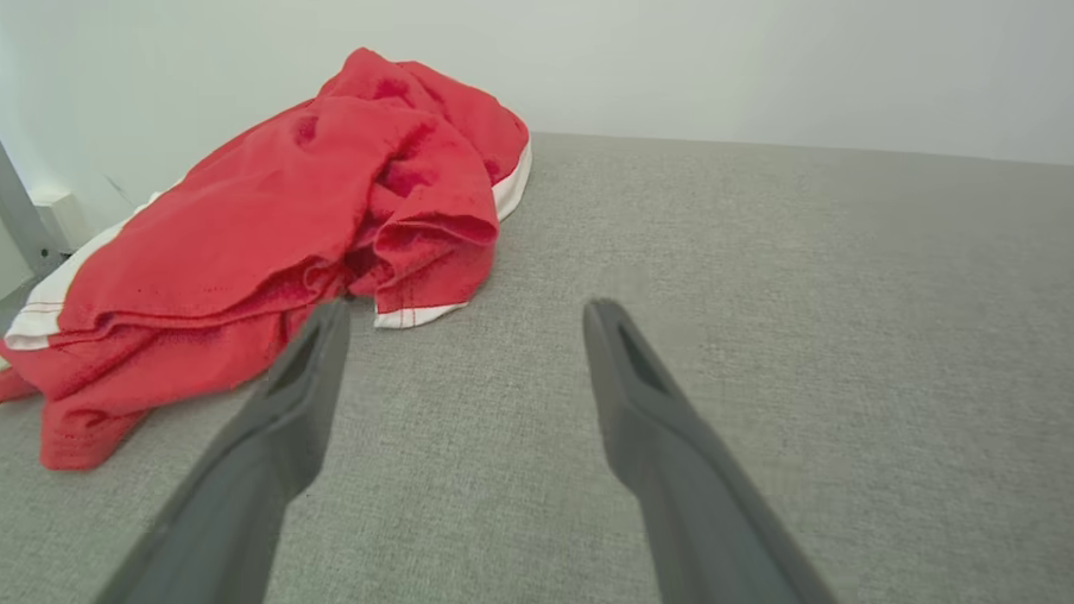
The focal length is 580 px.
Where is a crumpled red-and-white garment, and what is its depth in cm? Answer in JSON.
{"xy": [269, 241], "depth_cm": 27.1}
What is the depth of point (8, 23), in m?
0.765
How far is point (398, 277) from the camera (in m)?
0.252
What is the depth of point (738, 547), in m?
0.065
